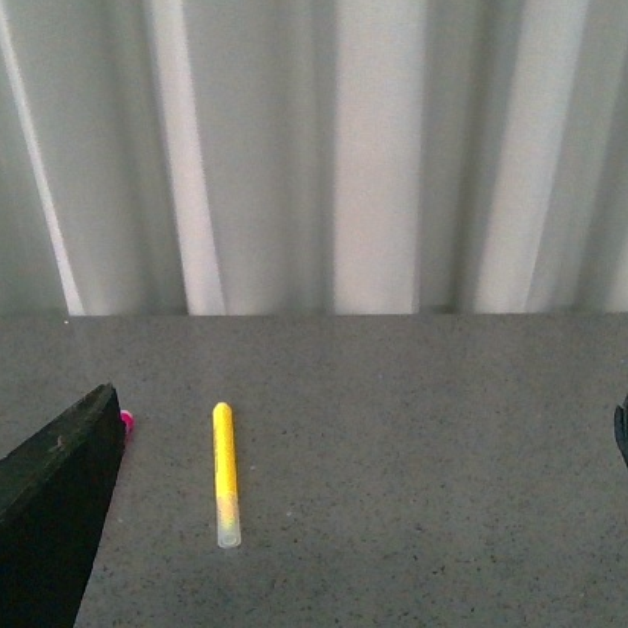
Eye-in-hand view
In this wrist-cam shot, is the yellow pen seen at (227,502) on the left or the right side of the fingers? Left.
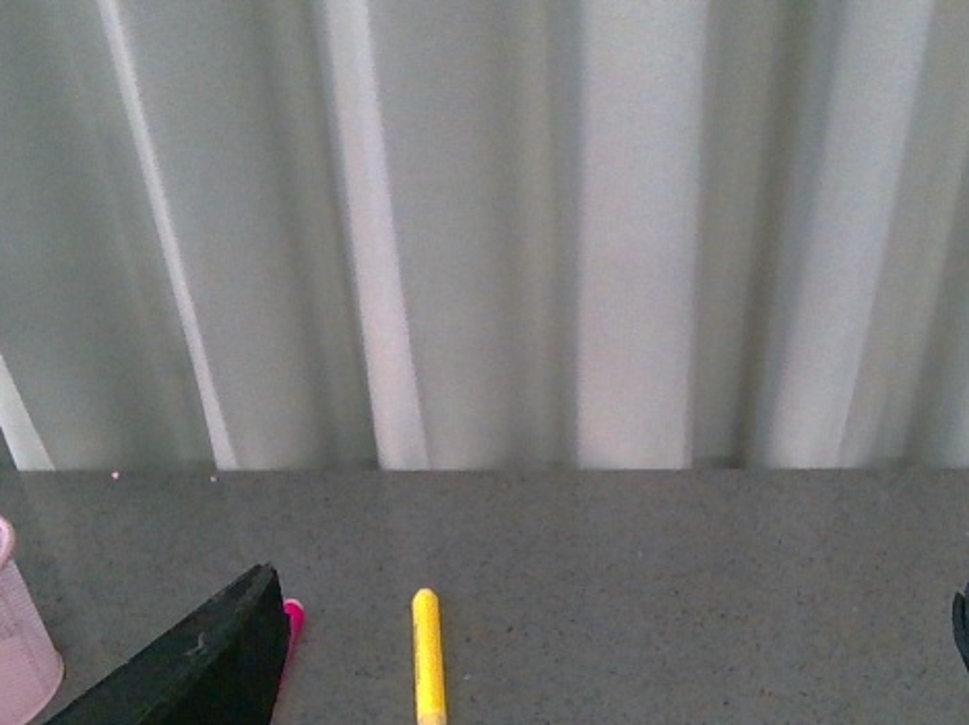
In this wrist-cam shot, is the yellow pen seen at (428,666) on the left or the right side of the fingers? Left.
